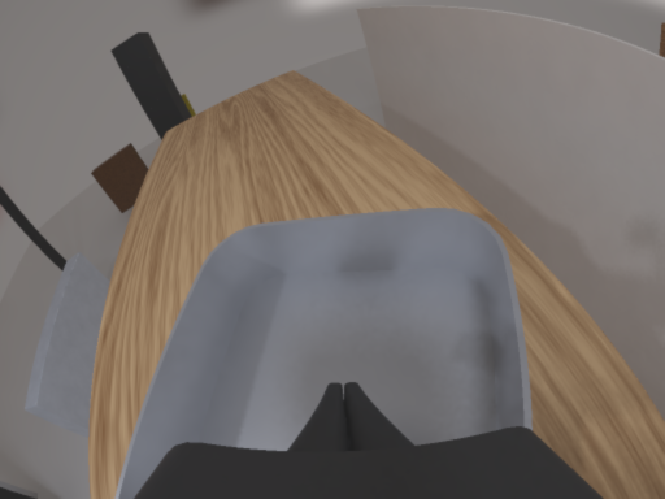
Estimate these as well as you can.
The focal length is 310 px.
### Depth to the point at <33, 355>, please.
A: 41 cm
B: 77 cm
C: 144 cm
D: 269 cm
C

### depth of the bin at <340, 322>
A: 15 cm
B: 24 cm
C: 9 cm
D: 40 cm
B

### Which one is less deep in the scene, the point at <603, 135> or the point at <429, 156>?
A: the point at <429, 156>
B: the point at <603, 135>
B

### Which sits in front relative to the camera, the point at <86, 411> or the point at <148, 208>?
A: the point at <148, 208>
B: the point at <86, 411>
A

### What depth would a depth sensor at the camera report for the point at <460, 13>?
A: 46 cm
B: 28 cm
A

### Quick one: depth of the point at <574, 83>?
A: 21 cm
B: 49 cm
C: 32 cm
D: 74 cm
C

